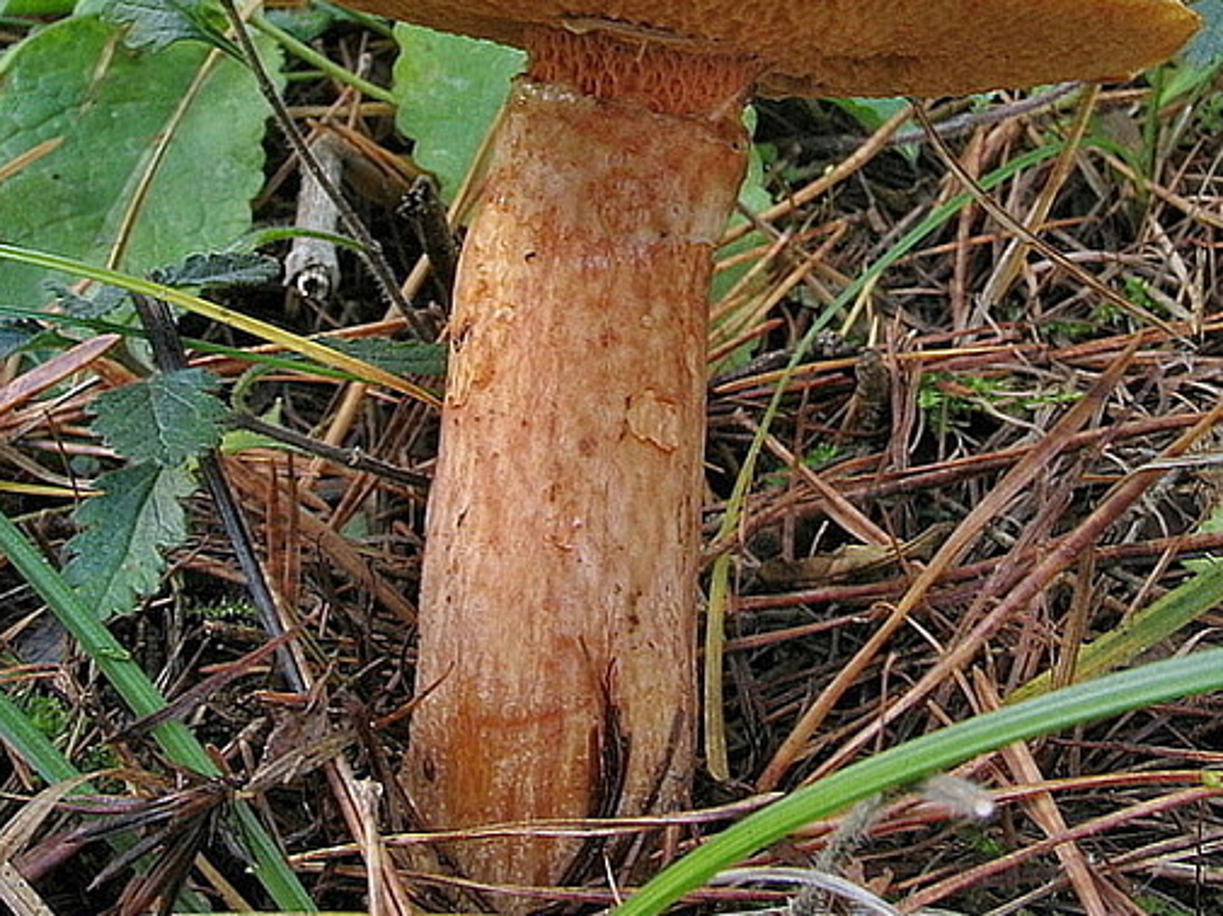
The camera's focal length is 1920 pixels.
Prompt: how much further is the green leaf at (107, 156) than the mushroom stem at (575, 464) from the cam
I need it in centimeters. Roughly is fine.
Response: 6 centimeters

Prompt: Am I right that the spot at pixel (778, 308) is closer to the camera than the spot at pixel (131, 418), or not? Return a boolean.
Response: false

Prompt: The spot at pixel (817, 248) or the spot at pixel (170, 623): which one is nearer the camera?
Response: the spot at pixel (170, 623)

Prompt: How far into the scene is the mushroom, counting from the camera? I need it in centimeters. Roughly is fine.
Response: 21 centimeters

